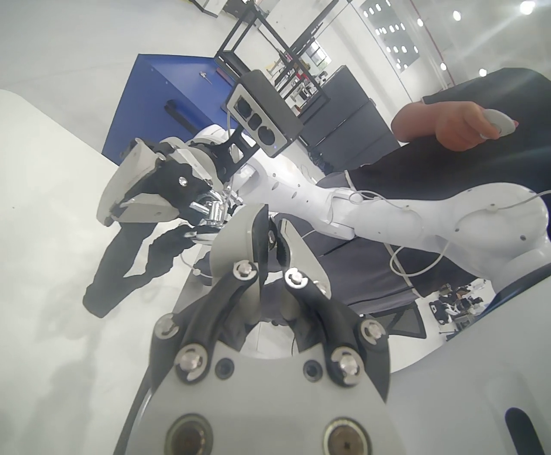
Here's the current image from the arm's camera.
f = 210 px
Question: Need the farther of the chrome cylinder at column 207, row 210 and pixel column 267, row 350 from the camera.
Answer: pixel column 267, row 350

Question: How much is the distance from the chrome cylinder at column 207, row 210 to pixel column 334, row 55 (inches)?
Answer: 263.4

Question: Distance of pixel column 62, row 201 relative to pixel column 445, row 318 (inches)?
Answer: 231.9

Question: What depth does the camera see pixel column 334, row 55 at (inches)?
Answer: 196.1

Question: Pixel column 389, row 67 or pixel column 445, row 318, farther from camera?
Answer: pixel column 389, row 67

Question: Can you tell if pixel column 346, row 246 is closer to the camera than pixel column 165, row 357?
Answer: no

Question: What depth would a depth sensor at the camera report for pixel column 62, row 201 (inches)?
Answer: 15.2

